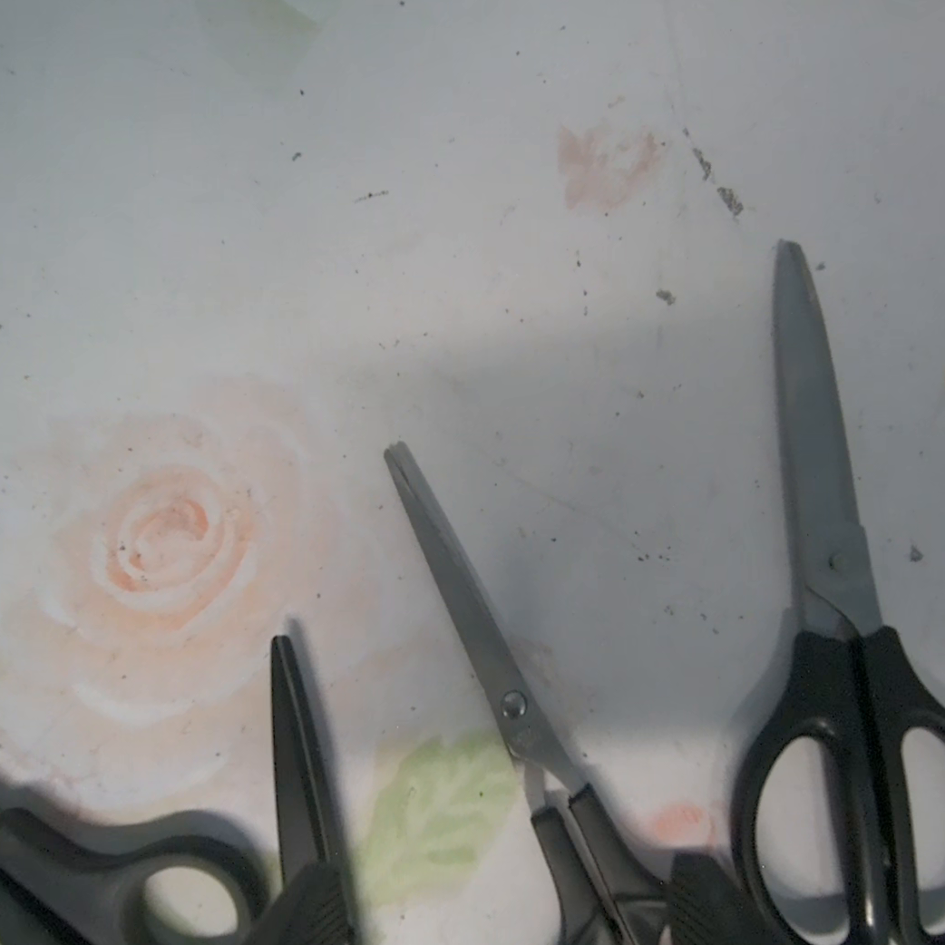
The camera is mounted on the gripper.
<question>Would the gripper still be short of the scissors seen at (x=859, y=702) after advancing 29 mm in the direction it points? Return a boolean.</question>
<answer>True</answer>
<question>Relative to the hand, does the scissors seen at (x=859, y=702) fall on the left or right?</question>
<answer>Right!</answer>
